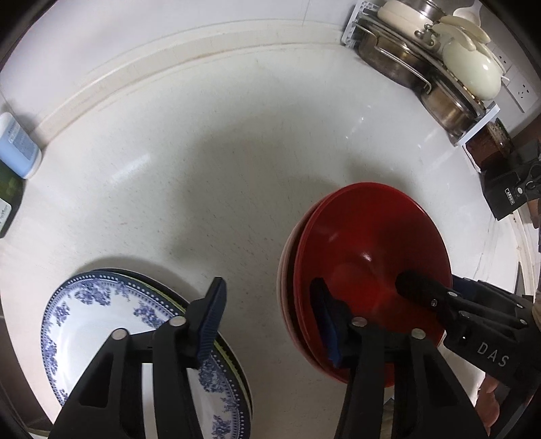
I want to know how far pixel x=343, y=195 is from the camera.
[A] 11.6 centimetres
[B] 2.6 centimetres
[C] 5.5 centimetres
A

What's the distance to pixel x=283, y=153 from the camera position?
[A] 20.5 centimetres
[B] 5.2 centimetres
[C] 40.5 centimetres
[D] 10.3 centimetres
A

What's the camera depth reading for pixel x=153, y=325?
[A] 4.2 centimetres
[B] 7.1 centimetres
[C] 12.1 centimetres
C

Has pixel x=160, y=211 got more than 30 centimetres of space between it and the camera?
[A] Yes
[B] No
B

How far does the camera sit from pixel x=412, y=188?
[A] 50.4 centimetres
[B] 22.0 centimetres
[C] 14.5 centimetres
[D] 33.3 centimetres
B

